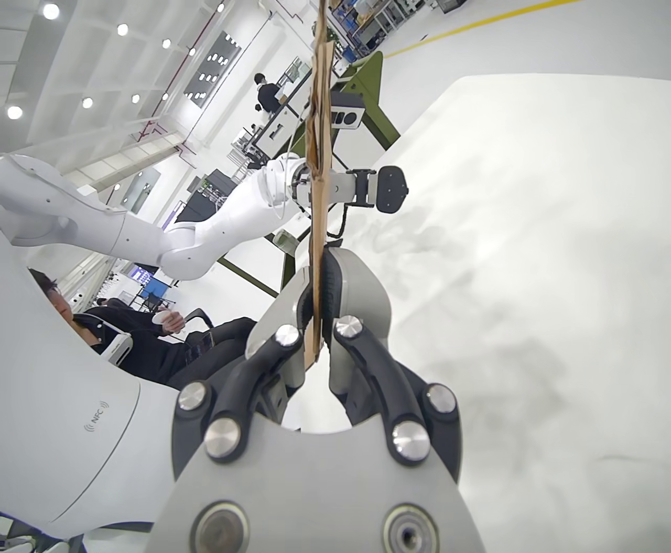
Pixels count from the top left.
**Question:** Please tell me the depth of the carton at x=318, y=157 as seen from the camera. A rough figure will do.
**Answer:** 4 in from the camera.

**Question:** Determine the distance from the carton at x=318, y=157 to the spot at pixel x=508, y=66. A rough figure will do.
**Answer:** Straight line: 93 in.

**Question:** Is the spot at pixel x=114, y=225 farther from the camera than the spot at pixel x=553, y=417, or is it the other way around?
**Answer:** It's the spot at pixel x=114, y=225.

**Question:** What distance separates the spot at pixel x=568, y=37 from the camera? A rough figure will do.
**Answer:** 49 in from the camera.

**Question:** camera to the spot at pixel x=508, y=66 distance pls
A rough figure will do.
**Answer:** Depth: 61 in.

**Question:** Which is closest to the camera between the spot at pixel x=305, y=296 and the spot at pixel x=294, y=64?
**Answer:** The nearer one is the spot at pixel x=305, y=296.

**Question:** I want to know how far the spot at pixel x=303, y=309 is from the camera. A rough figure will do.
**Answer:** Depth: 4 in.

